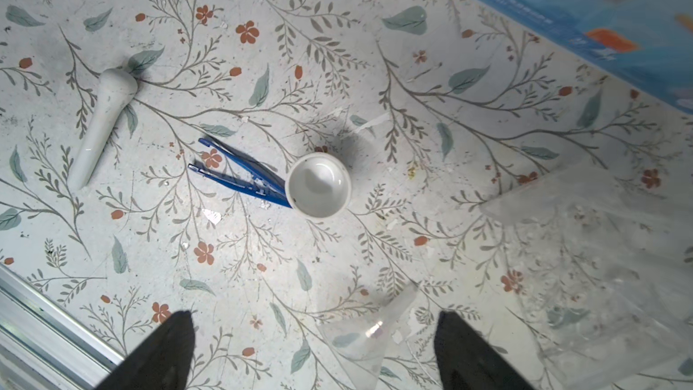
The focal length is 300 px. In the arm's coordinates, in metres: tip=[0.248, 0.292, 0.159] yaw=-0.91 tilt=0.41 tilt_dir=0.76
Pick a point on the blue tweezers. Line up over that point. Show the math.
Blue tweezers: pixel (264, 195)
Spot straight below the gripper: (320, 212)
Gap right in the picture: about -0.044 m
Gap up in the picture: about 0.015 m
Picture right, in the arm's axes = (cos(yaw), sin(yaw)) = (cos(-0.91), sin(-0.91)) = (0.614, -0.790)
Picture up, in the arm's axes = (-sin(yaw), cos(yaw)) = (0.790, 0.614)
Move = gap right * picture right + gap up * picture up = -0.044 * (0.614, -0.790) + 0.015 * (0.790, 0.614) = (-0.015, 0.044) m
Target = tip + move = (0.248, 0.292) + (-0.015, 0.044) = (0.233, 0.336) m
Length of the move = sqrt((-0.015)^2 + 0.044^2) = 0.046 m
Lined up to begin with (within 0.02 m)? 0.046 >= 0.02, so no
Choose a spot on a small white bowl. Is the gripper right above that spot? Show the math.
Small white bowl: pixel (318, 186)
Spot straight below the gripper: (320, 212)
Gap right in the picture: about -0.001 m
Gap up in the picture: about 0.021 m
Picture right, in the arm's axes = (cos(yaw), sin(yaw)) = (cos(-0.91), sin(-0.91)) = (0.614, -0.790)
Picture up, in the arm's axes = (-sin(yaw), cos(yaw)) = (0.790, 0.614)
Move = gap right * picture right + gap up * picture up = -0.001 * (0.614, -0.790) + 0.021 * (0.790, 0.614) = (0.016, 0.014) m
Target = tip + move = (0.248, 0.292) + (0.016, 0.014) = (0.264, 0.306) m
Length of the move = sqrt(0.016^2 + 0.014^2) = 0.021 m
Lined up (within 0.02 m)? 0.021 >= 0.02, so no
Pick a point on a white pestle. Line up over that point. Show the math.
White pestle: pixel (102, 123)
Spot straight below the gripper: (320, 212)
Gap right in the picture: about -0.163 m
Gap up in the picture: about 0.067 m
Picture right, in the arm's axes = (cos(yaw), sin(yaw)) = (cos(-0.91), sin(-0.91)) = (0.614, -0.790)
Picture up, in the arm's axes = (-sin(yaw), cos(yaw)) = (0.790, 0.614)
Move = gap right * picture right + gap up * picture up = -0.163 * (0.614, -0.790) + 0.067 * (0.790, 0.614) = (-0.047, 0.170) m
Target = tip + move = (0.248, 0.292) + (-0.047, 0.170) = (0.201, 0.462) m
Length of the move = sqrt((-0.047)^2 + 0.170^2) = 0.176 m
Lined up to begin with (within 0.02 m)? 0.176 >= 0.02, so no
